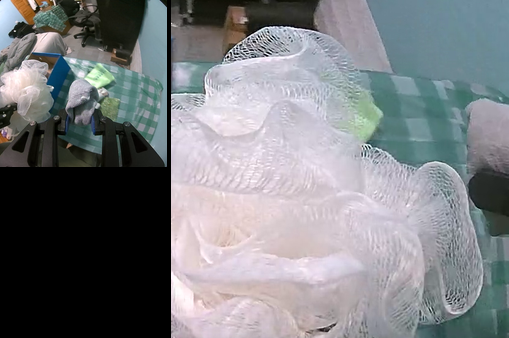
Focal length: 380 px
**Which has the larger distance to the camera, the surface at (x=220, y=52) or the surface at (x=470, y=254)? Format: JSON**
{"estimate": "surface at (x=220, y=52)"}

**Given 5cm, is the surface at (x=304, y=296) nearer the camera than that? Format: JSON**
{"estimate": false}

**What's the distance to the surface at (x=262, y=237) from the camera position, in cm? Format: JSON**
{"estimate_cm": 8.7}

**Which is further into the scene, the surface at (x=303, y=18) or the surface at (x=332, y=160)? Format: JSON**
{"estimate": "surface at (x=303, y=18)"}

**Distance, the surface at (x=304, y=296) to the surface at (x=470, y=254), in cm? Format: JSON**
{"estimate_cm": 5.9}

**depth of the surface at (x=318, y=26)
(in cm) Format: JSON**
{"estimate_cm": 125.6}

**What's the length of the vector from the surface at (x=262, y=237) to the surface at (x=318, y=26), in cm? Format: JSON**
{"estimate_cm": 127.7}

